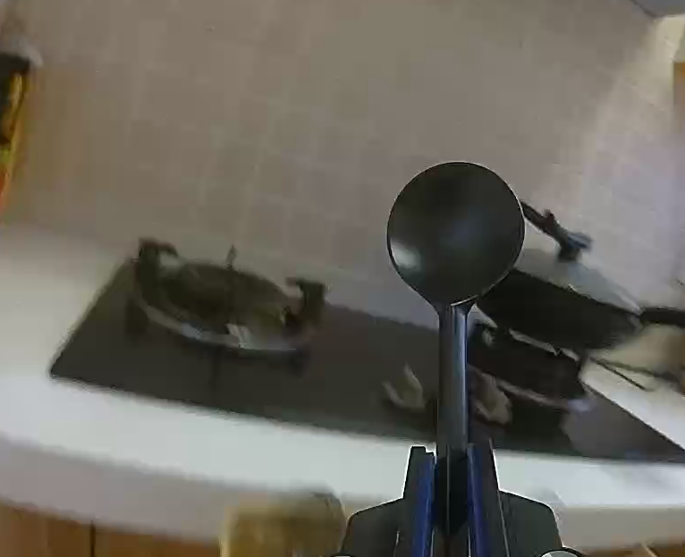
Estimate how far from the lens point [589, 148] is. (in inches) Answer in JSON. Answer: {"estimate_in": 38.6}
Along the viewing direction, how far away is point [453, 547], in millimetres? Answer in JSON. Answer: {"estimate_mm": 103}
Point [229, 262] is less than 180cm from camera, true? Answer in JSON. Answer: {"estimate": true}
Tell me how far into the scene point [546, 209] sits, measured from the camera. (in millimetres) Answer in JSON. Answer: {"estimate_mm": 993}
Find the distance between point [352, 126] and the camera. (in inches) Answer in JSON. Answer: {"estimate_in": 34.7}
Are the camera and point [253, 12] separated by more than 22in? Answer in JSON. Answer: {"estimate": true}
